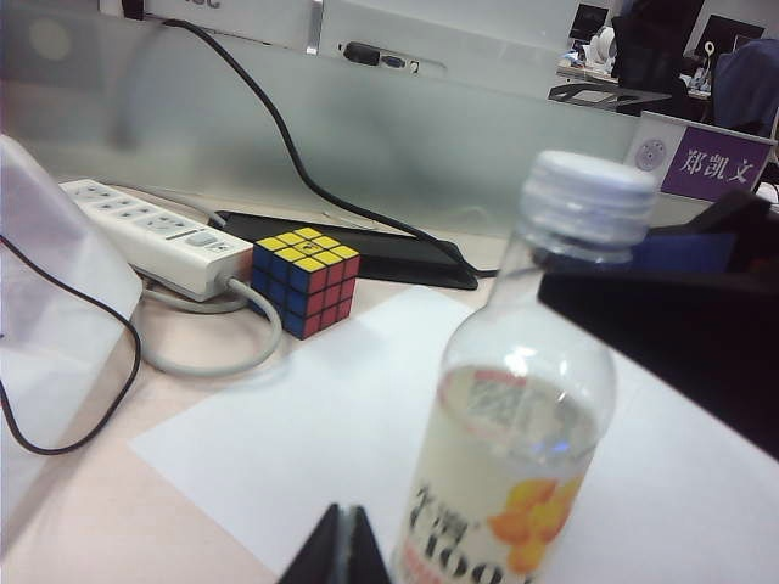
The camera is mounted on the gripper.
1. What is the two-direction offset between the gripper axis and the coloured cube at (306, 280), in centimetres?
Shift 5.9 cm left and 9.9 cm down.
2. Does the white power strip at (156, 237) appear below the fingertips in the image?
No.
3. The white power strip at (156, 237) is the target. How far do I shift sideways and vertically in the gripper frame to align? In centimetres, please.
It's 17.4 cm left and 8.4 cm down.
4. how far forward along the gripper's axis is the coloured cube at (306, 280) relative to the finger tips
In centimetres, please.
27.5 cm or so.
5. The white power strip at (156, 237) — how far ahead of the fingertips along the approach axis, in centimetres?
That'd be 31.3 cm.
